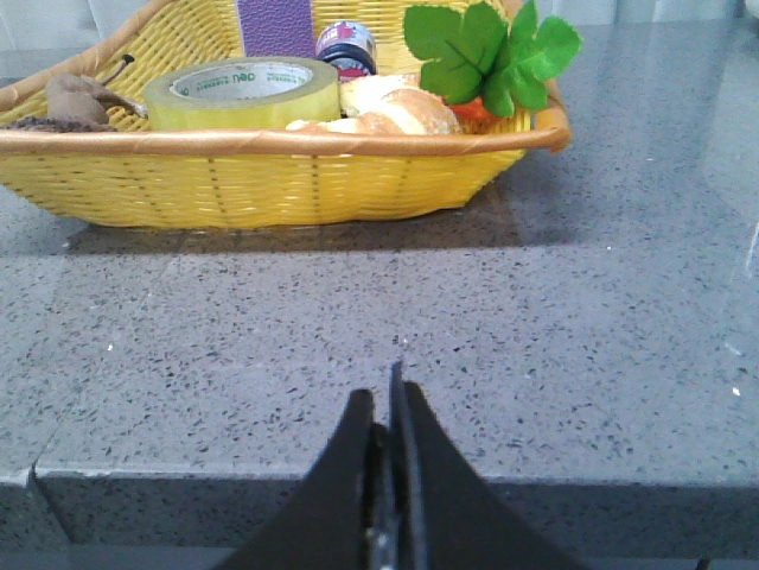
**How far do I shift left or right to line up with the small round container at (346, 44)?**
26 millimetres left.

**Which gripper-frame move puts the fingers right at the tape?**
86 millimetres left, 52 millimetres up, 302 millimetres forward.

**How far sideways must you move the gripper to be aligned with the yellow basket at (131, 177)?**
116 millimetres left.

